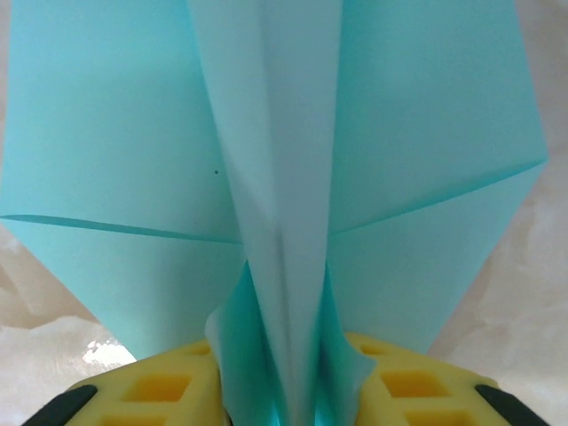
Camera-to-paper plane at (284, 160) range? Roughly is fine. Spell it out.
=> Nine centimetres.
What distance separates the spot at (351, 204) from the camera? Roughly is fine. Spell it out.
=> Nine centimetres.
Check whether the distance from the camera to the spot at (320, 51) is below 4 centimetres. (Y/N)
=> N.
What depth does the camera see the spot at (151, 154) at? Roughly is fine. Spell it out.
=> Nine centimetres.
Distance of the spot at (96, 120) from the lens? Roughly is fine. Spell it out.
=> Eight centimetres.
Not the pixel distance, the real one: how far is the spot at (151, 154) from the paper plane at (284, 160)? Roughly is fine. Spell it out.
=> Three centimetres.
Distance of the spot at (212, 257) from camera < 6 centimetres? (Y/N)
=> N.
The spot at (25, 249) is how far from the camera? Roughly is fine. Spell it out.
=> Nine centimetres.
